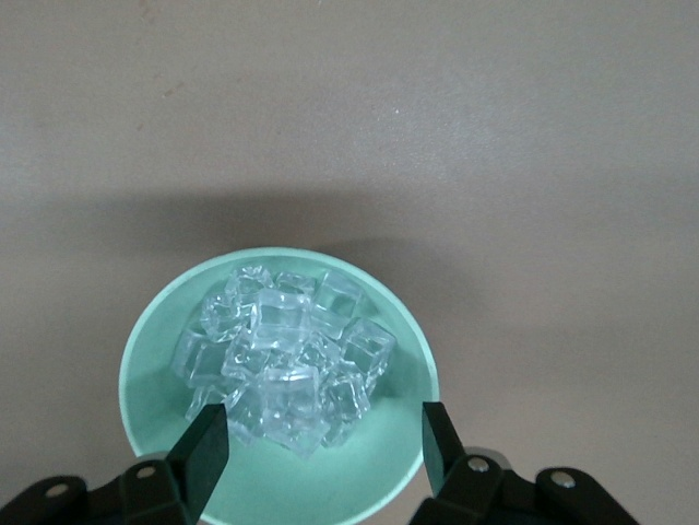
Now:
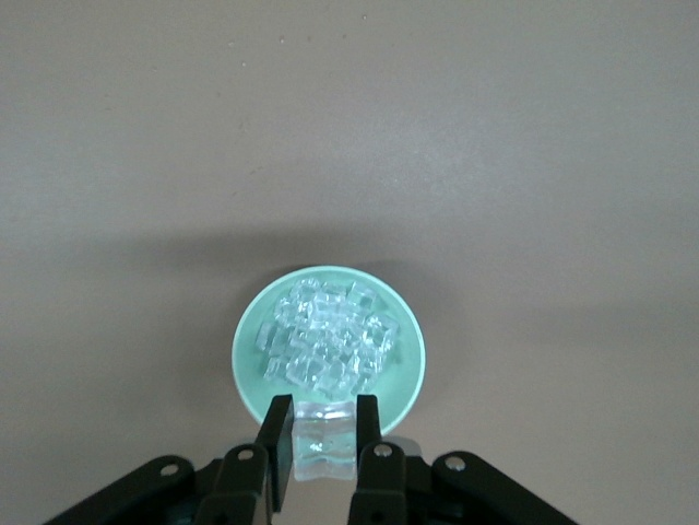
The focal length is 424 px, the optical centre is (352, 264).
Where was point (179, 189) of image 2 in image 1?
[49, 119]
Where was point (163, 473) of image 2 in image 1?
on the gripper
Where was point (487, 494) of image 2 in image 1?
on the gripper
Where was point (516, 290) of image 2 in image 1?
[573, 287]
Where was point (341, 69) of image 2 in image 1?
out of view
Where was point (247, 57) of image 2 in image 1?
out of view
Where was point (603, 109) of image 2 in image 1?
out of view
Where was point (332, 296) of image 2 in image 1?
[291, 296]
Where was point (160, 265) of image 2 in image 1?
[26, 240]
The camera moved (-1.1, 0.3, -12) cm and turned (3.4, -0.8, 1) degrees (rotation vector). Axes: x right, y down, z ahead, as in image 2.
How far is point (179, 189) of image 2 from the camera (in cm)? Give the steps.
Same point in image 1: (49, 119)
Lens distortion: small
Corrected for the turn = (49, 119) rotated by (-3.4, 0.8, -1) degrees = (61, 153)
Parallax in x = 61 − 179 = -118 px
Pixels from centre = 61 − 352 = -291 px
Depth = (focal length × move right − pixels from centre × move ahead) ÷ parallax = (424 × (-1.1) − (-291) × (-12)) ÷ (-118) = (-466.4 − 3492) ÷ (-118) = -3958.4 ÷ (-118) = 33.5 cm
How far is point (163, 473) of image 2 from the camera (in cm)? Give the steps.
Same point in image 1: it moves with the camera, so can't triangulate
Estimated depth ≈ 10.6 cm
